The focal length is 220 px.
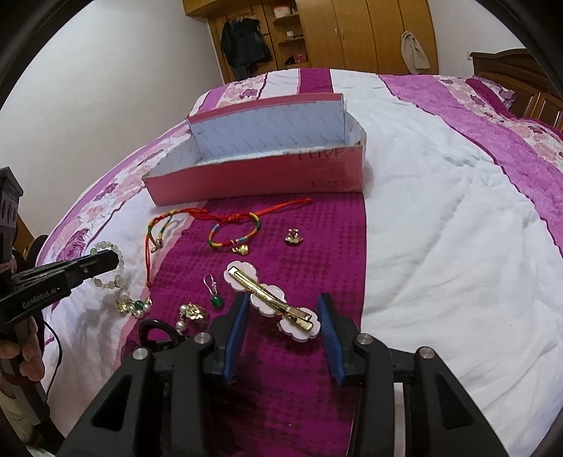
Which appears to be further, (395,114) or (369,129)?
(395,114)

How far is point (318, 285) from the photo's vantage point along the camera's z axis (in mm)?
140

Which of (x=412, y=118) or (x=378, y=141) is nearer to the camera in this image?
(x=378, y=141)

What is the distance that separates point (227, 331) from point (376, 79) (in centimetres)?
129.4

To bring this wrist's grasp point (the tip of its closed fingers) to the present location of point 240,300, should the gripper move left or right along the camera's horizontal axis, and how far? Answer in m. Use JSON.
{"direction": "left", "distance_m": 0.022}

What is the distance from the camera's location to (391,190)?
0.643 feet

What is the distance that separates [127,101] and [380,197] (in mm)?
2188

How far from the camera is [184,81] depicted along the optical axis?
5.999 ft

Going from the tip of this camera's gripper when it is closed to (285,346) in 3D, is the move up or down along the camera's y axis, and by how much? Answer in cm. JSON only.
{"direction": "down", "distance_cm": 2.3}

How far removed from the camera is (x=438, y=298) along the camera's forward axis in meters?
0.11

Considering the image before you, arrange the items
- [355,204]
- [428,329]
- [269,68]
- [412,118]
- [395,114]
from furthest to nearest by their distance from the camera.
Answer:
1. [269,68]
2. [395,114]
3. [412,118]
4. [355,204]
5. [428,329]

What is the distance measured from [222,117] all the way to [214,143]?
0.06 metres

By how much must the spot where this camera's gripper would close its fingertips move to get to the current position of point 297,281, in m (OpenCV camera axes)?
(0.009, -0.011, 0.016)

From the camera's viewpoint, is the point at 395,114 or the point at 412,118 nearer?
the point at 412,118

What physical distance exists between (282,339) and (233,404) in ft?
0.17

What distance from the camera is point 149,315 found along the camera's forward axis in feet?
0.48

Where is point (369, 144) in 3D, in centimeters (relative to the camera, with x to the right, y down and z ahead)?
(13.3, -15.1, 28.3)

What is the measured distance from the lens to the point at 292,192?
0.22 metres

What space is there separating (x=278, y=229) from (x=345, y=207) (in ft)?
0.21

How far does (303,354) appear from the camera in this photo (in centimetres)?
11.0

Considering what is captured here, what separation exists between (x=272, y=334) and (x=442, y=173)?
26.5 cm

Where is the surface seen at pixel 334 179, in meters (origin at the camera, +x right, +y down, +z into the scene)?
(0.052, -0.064, 0.201)

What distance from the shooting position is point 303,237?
0.566ft

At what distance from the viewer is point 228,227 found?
0.647ft

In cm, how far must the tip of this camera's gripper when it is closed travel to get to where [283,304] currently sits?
2.5

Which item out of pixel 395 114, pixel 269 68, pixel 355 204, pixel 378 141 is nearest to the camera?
pixel 355 204

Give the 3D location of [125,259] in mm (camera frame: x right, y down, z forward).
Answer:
(-179, 18, 199)
